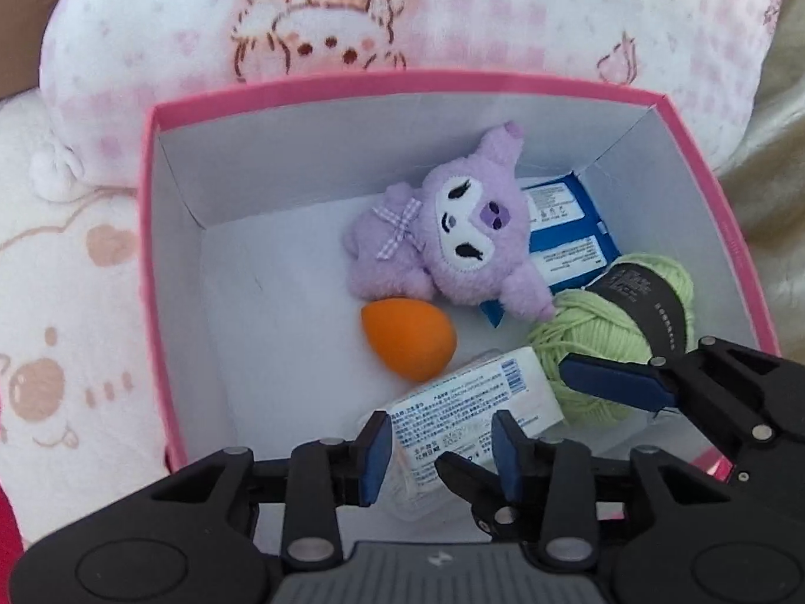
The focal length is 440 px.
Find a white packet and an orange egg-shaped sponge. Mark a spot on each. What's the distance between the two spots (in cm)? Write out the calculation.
White packet: at (470, 409), depth ≈ 18.2 cm
Orange egg-shaped sponge: at (410, 338), depth ≈ 21.1 cm
Offset across the image ≈ 3.9 cm
Depth offset = 21.1 - 18.2 = 2.9 cm
Straight-line distance = √(offset across the image² + depth offset²) = √(3.9² + 2.9²) = 4.9 cm
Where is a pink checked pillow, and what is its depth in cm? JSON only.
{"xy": [433, 16], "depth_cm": 19.7}
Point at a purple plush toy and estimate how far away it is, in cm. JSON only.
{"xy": [461, 227], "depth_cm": 20.3}
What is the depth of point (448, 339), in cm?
21.5
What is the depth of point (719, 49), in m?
0.256
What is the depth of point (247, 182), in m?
0.200
